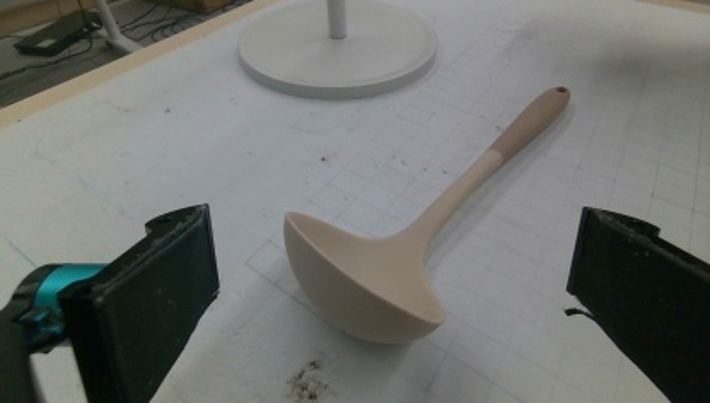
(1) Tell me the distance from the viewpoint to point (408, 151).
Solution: Roughly 28.3 centimetres from the viewpoint.
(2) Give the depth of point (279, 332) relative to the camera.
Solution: Roughly 18.6 centimetres.
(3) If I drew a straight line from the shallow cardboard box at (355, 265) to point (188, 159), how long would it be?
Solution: I don't see any shallow cardboard box in this image.
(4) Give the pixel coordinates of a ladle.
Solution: (381, 270)
